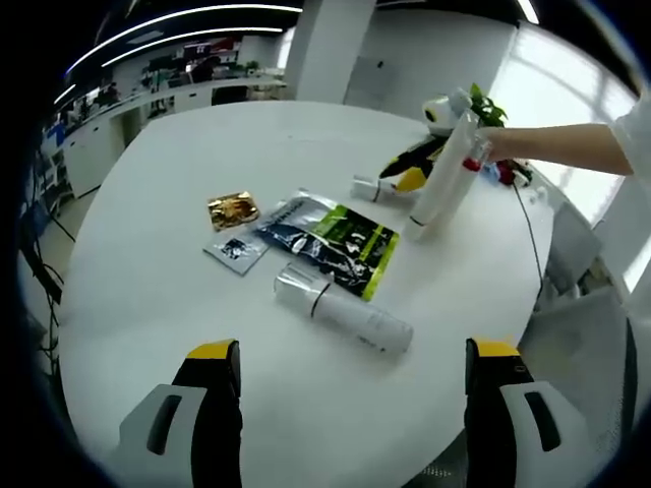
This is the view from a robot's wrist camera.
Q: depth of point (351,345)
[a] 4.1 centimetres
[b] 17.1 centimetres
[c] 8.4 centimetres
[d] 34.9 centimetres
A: [b] 17.1 centimetres
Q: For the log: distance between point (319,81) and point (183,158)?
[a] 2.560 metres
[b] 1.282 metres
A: [a] 2.560 metres
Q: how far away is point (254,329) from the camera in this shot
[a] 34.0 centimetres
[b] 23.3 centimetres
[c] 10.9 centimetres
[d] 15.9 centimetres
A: [d] 15.9 centimetres
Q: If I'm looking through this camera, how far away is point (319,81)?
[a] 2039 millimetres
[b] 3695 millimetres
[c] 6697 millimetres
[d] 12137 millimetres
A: [a] 2039 millimetres
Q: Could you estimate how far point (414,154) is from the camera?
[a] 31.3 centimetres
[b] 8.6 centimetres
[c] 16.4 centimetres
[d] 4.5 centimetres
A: [a] 31.3 centimetres
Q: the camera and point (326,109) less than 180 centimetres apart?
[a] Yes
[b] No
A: [a] Yes
